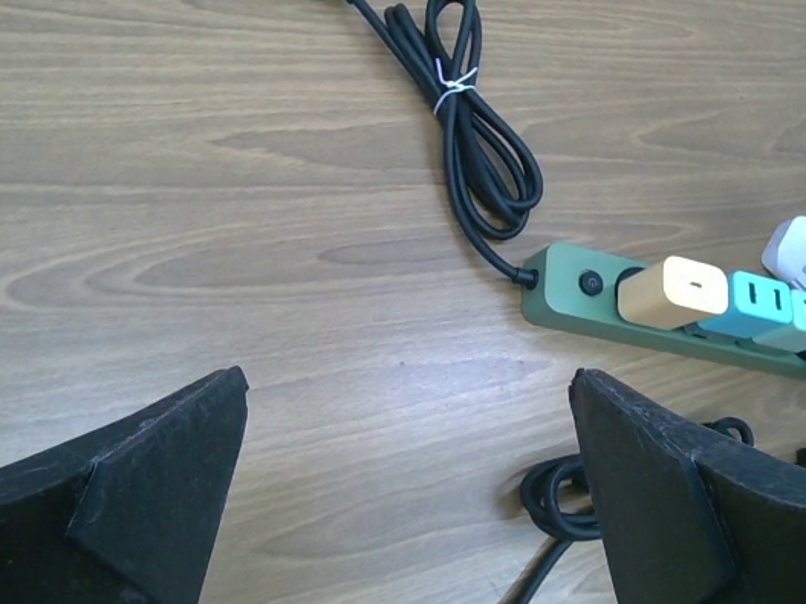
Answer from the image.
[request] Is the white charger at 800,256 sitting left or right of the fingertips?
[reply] Right
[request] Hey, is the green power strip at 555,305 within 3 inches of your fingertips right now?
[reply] No
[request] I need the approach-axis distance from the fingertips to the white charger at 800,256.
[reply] 9.0 inches
